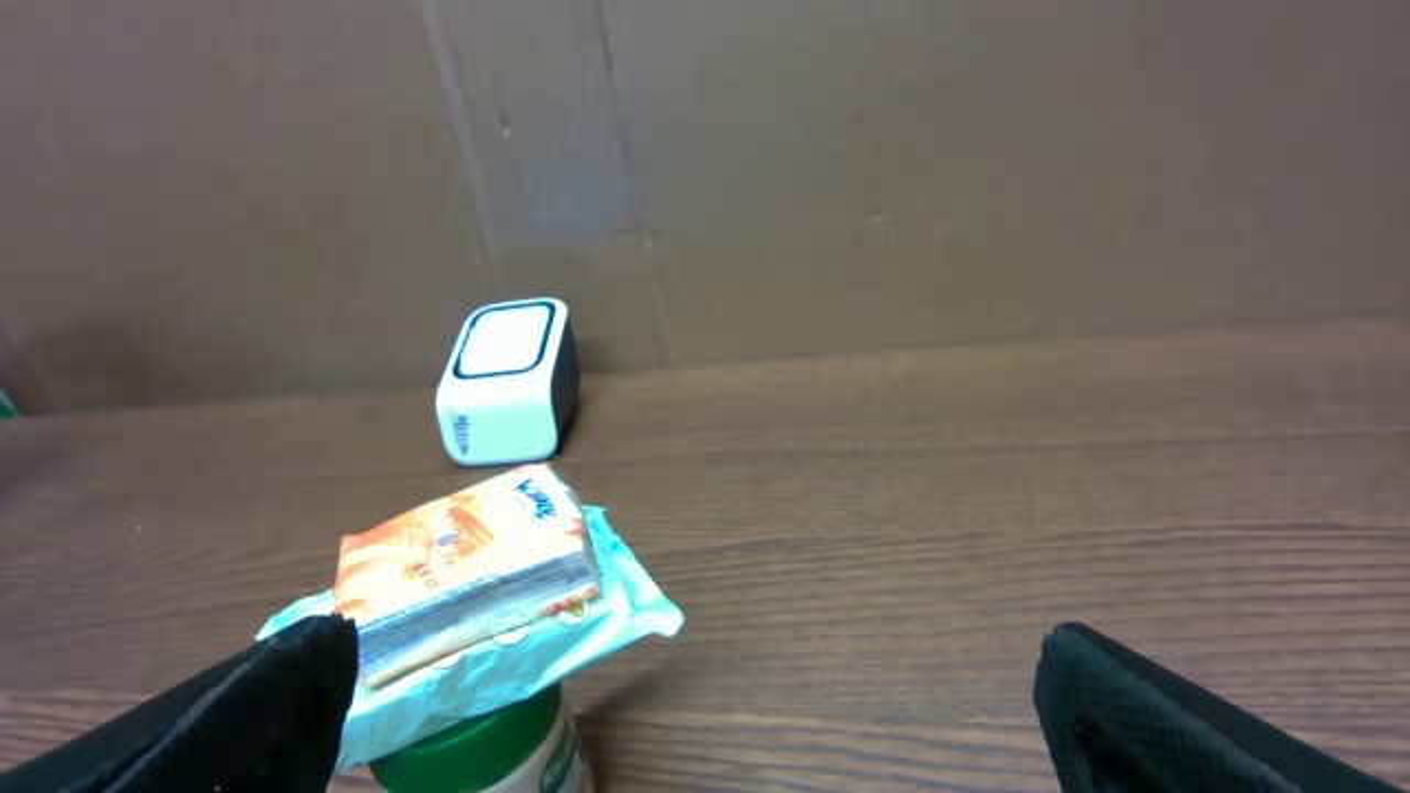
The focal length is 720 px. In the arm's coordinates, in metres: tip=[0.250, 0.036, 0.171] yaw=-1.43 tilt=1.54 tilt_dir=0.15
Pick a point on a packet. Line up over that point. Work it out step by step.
Packet: pixel (512, 664)
Going straight down, the gripper lands: below the picture
Gap right in the picture ≈ -0.069 m
Gap up in the picture ≈ 0.084 m
Picture right, in the arm's axes = (cos(yaw), sin(yaw)) = (cos(-1.43), sin(-1.43)) = (0.140, -0.990)
Picture up, in the arm's axes = (-sin(yaw), cos(yaw)) = (0.990, 0.140)
Move = gap right × picture right + gap up × picture up = -0.069 × (0.140, -0.990) + 0.084 × (0.990, 0.140) = (0.073, 0.080) m
Target = tip + move = (0.250, 0.036) + (0.073, 0.080) = (0.323, 0.116) m
Distance to move = √(0.073² + 0.080²) = 0.108 m
Lined up before moving (within 0.02 m)? 0.108 ≥ 0.02, so no
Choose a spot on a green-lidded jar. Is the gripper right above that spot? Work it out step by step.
Green-lidded jar: pixel (512, 750)
Going straight down, the gripper lands: below the picture
Gap right in the picture ≈ -0.077 m
Gap up in the picture ≈ 0.079 m
Picture right, in the arm's axes = (cos(yaw), sin(yaw)) = (cos(-1.43), sin(-1.43)) = (0.140, -0.990)
Picture up, in the arm's axes = (-sin(yaw), cos(yaw)) = (0.990, 0.140)
Move = gap right × picture right + gap up × picture up = -0.077 × (0.140, -0.990) + 0.079 × (0.990, 0.140) = (0.067, 0.087) m
Target = tip + move = (0.250, 0.036) + (0.067, 0.087) = (0.317, 0.123) m
Distance to move = √(0.067² + 0.087²) = 0.110 m
Lined up (within 0.02 m)? 0.110 ≥ 0.02, so no
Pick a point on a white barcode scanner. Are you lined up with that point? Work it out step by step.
White barcode scanner: pixel (507, 395)
Going straight down, the gripper lands: below the picture
Gap right in the picture ≈ -0.162 m
Gap up in the picture ≈ 0.383 m
Picture right, in the arm's axes = (cos(yaw), sin(yaw)) = (cos(-1.43), sin(-1.43)) = (0.140, -0.990)
Picture up, in the arm's axes = (-sin(yaw), cos(yaw)) = (0.990, 0.140)
Move = gap right × picture right + gap up × picture up = -0.162 × (0.140, -0.990) + 0.383 × (0.990, 0.140) = (0.356, 0.214) m
Target = tip + move = (0.250, 0.036) + (0.356, 0.214) = (0.606, 0.250) m
Distance to move = √(0.356² + 0.214²) = 0.415 m
Lined up (within 0.02 m)? 0.415 ≥ 0.02, so no
